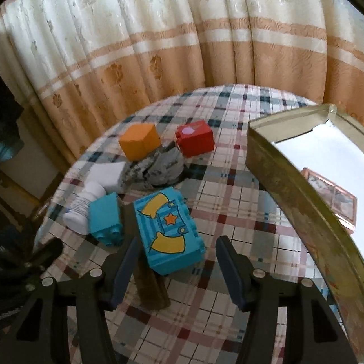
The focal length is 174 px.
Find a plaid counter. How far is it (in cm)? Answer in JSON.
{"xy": [231, 214], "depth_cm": 15.9}
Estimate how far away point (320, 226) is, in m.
0.093
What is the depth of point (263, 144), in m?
0.140
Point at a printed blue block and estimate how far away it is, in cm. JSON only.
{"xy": [168, 228], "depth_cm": 13.0}
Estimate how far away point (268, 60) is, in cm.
26.6
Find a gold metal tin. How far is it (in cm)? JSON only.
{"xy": [281, 180], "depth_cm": 13.1}
